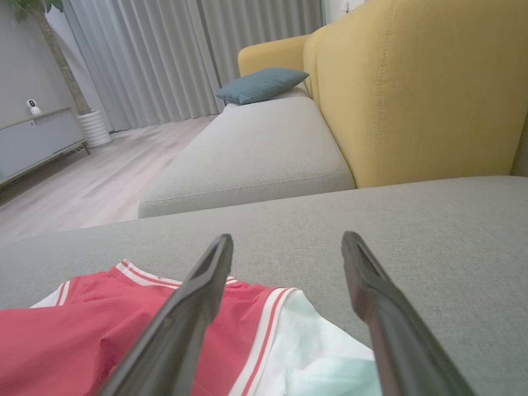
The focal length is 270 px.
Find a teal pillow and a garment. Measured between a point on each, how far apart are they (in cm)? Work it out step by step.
Teal pillow: at (264, 84), depth ≈ 160.5 cm
Garment: at (47, 350), depth ≈ 21.4 cm
Difference across the image ≈ 91.9 cm
Depth difference = 160.5 - 21.4 = 139.1 cm
Straight-line distance = √(difference across the image² + depth difference²) = √(91.9² + 139.1²) = 166.7 cm
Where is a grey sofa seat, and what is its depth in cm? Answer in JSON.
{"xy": [504, 253], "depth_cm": 28.0}
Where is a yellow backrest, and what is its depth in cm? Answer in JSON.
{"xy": [421, 65], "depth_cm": 45.0}
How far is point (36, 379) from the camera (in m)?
0.205
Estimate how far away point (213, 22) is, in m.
3.158
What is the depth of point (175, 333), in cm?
6.7
